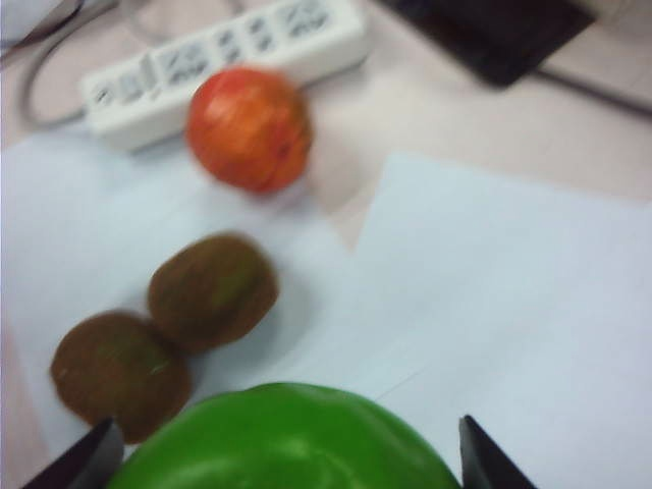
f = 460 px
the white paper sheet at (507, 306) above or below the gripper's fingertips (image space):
above
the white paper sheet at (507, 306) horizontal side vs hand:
right
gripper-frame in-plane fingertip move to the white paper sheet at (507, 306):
right: 10.6 cm / down: 8.7 cm
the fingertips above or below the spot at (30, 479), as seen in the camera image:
above
